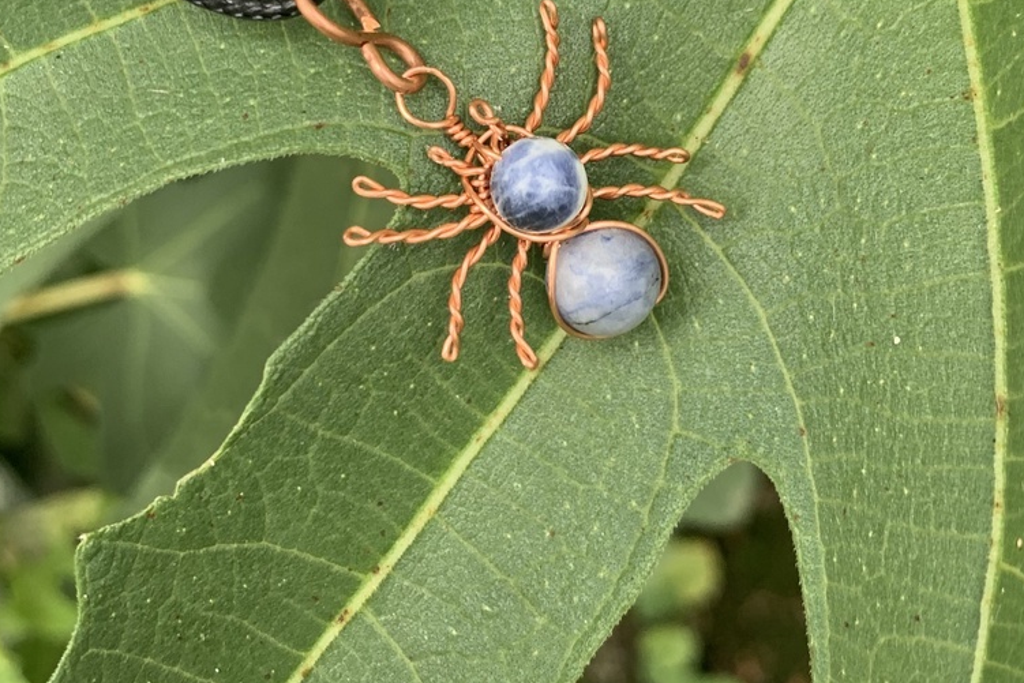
Q1. What is the Euclidean distance between the spider's body stone seen at (604,278) and the copper wire setting seen at (487,153)?
A1. 0.017 m.

Q2. Is the spider pendant less than 0.097 m from the camera? Answer yes or no.
A2. No.

Q3. is the spider's body stone seen at (604,278) closer than 0.08 m to the camera
Answer yes or no.
A3. No.

Q4. Find the distance between the copper wire setting and the camera.
A4. 0.184 m.

Q5. What's the distance between the spot at (880,679) and the spider pendant seen at (544,211)?
A5. 0.048 m.

